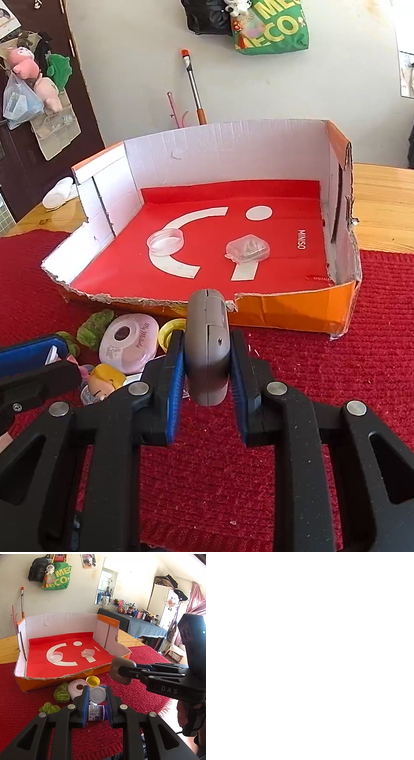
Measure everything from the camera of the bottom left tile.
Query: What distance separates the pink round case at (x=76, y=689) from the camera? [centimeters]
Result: I'd estimate 16.2 centimeters.
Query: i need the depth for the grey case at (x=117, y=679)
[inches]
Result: It's 7.2 inches away.
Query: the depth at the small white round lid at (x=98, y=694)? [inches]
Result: About 4.3 inches.
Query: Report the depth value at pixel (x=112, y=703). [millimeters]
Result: Roughly 82 millimeters.
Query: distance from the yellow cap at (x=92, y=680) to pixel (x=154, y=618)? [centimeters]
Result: I get 181.1 centimeters.
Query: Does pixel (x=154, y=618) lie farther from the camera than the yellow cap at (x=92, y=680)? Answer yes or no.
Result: yes
